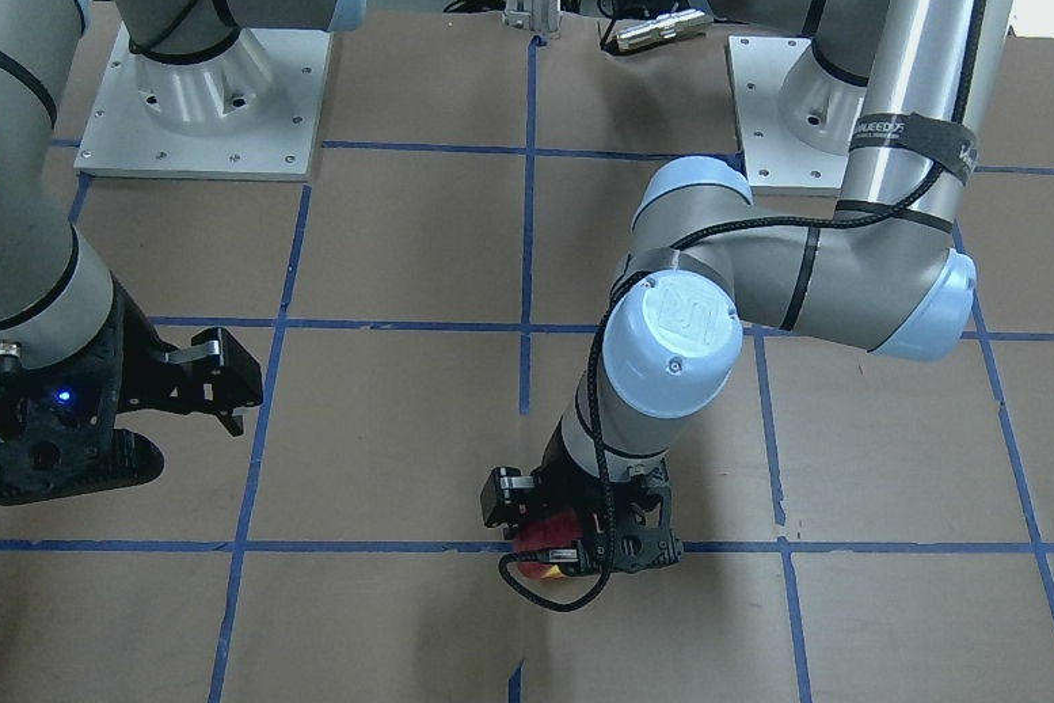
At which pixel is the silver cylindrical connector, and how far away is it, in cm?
(677, 25), 118.1 cm
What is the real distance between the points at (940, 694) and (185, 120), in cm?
96.8
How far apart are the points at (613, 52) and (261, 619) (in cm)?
77.5
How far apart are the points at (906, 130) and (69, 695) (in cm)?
76.4
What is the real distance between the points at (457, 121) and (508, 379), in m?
0.358
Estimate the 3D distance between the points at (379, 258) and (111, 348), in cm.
53.9
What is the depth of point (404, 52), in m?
1.161
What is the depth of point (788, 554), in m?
0.862
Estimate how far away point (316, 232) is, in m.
1.023
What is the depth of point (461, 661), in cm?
79.9
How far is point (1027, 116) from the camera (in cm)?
115.7
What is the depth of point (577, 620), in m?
0.826
